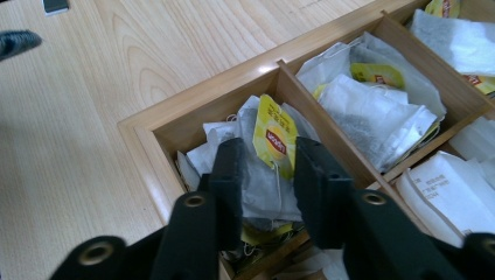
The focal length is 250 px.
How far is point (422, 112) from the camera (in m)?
0.107
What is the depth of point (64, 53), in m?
0.220
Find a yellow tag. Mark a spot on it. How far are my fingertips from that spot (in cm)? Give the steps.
Where the fingertips would meet: pixel (267, 154), depth ~ 11.2 cm
Yellow tag: pixel (375, 72), depth ~ 13.6 cm
Forward = object depth - fingertip depth = 13.6 - 11.2 = 2.4 cm
Right of the fingertips ~ 6.0 cm
Down from the fingertips ~ -4.3 cm
Distance = sqrt(forward**2 + right**2 + down**2) = sqrt(2.4**2 + 6.0**2 + (-4.3)**2) = 7.8 cm
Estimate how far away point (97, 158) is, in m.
0.180
